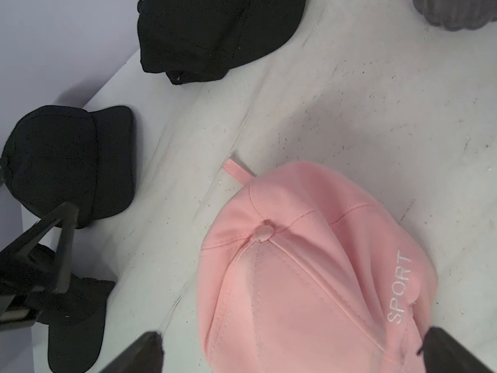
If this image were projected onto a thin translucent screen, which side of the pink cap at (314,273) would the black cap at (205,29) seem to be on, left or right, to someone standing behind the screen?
Right.
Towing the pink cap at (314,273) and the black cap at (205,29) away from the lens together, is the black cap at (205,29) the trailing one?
No.
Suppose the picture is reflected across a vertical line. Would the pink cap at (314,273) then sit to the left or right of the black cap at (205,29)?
Left.
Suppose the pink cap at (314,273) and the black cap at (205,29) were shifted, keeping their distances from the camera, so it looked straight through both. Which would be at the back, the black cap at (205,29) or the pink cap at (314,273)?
The black cap.
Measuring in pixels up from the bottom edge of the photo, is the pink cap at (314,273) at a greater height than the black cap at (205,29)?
No.
